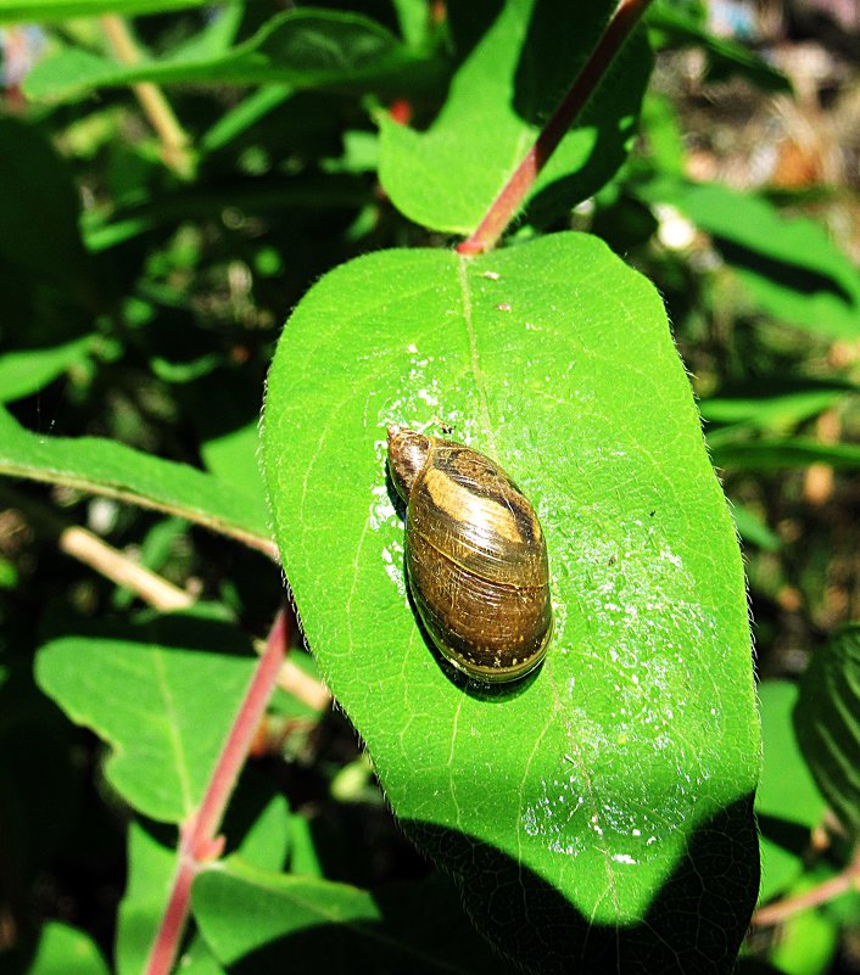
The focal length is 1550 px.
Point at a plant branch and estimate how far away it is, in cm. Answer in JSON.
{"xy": [151, 100], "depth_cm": 17.9}
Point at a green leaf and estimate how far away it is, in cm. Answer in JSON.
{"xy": [623, 593], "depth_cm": 9.7}
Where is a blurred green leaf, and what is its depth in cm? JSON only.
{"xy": [255, 59], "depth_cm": 12.3}
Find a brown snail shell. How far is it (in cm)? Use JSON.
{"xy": [472, 558], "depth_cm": 10.2}
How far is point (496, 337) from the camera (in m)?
0.105
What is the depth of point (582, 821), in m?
0.093
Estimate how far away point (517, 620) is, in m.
0.098
